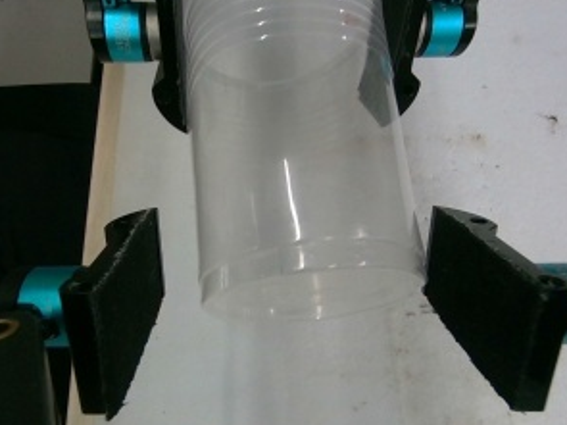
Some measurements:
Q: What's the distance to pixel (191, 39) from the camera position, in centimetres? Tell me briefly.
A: From the viewpoint of this photo, pixel (191, 39) is 10.6 centimetres away.
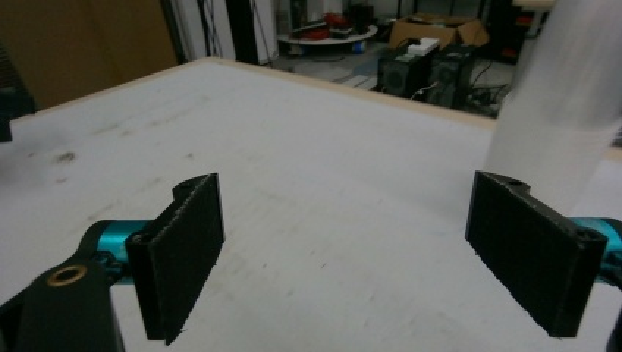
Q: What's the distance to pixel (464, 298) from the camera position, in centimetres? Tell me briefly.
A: From the viewpoint of this photo, pixel (464, 298) is 20.9 centimetres away.
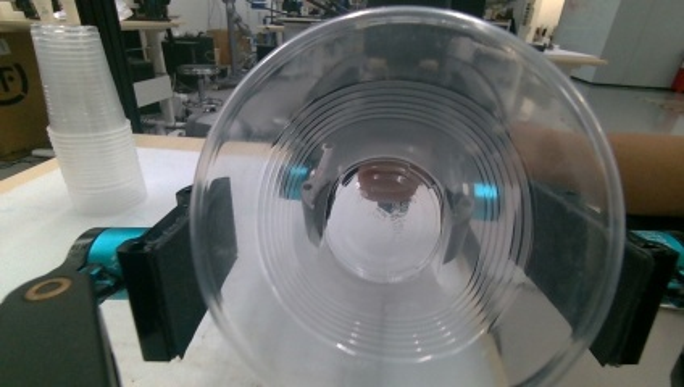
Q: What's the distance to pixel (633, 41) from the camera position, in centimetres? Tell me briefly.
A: From the viewpoint of this photo, pixel (633, 41) is 398.7 centimetres away.
